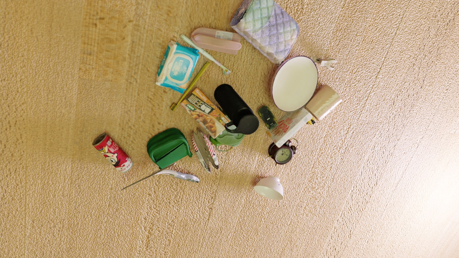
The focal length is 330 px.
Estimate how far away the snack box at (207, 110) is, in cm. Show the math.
Edges: (188, 95), (223, 131)
Physical size across the line of sight ≈ 15.6 cm
Apparent size = √((223 − 188)² + (131 − 95)²) = 50 px
Distance = focal length × physical size ÷ apparent size = 330 × 15.6 ÷ 50 = 103.0 cm
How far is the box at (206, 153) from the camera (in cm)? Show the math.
Edges: (197, 128), (217, 169)
Physical size across the line of sight ≈ 15.2 cm
Apparent size = √((217 − 197)² + (169 − 128)²) = 46 px
Distance = focal length × physical size ÷ apparent size = 330 × 15.2 ÷ 46 = 109.0 cm
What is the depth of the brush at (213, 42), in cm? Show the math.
Edges: (190, 35), (241, 45)
Physical size across the line of sight ≈ 14.9 cm
Apparent size = √((241 − 190)² + (45 − 35)²) = 52 px
Distance = focal length × physical size ÷ apparent size = 330 × 14.9 ÷ 52 = 94.6 cm
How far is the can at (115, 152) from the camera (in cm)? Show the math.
Edges: (97, 136), (129, 169)
Physical size across the line of sight ≈ 14.3 cm
Apparent size = √((129 − 97)² + (169 − 136)²) = 46 px
Distance = focal length × physical size ÷ apparent size = 330 × 14.3 ÷ 46 = 102.6 cm
